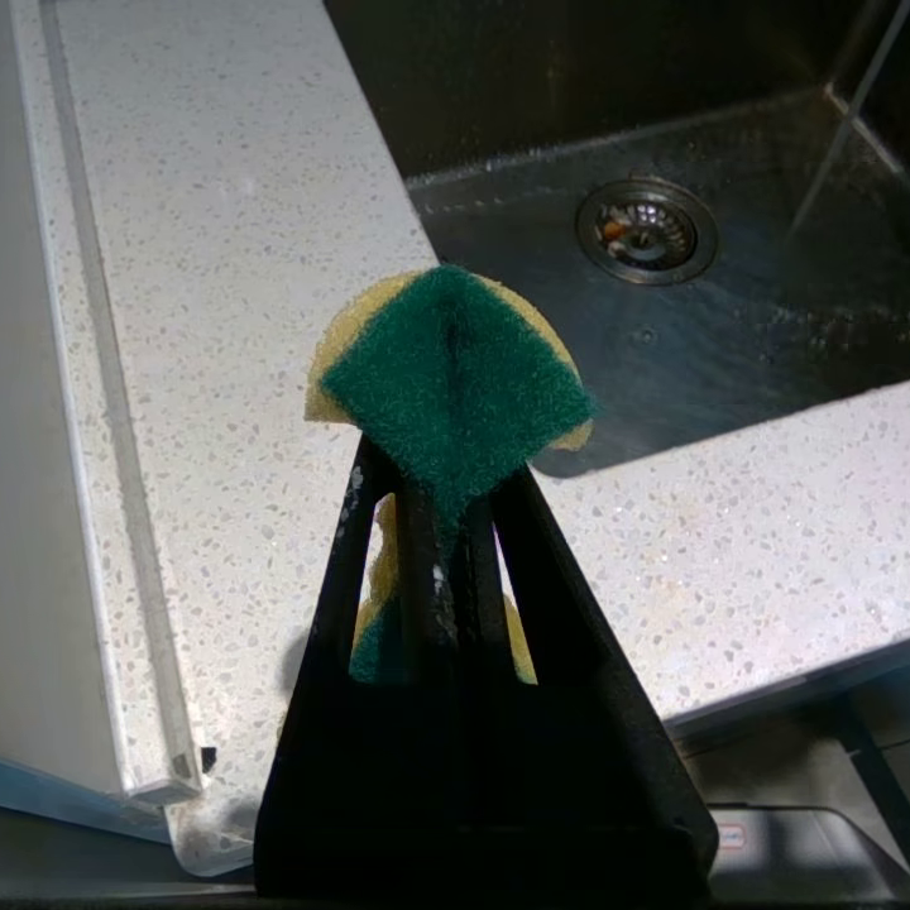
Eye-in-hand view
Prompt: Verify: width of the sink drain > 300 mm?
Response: No.

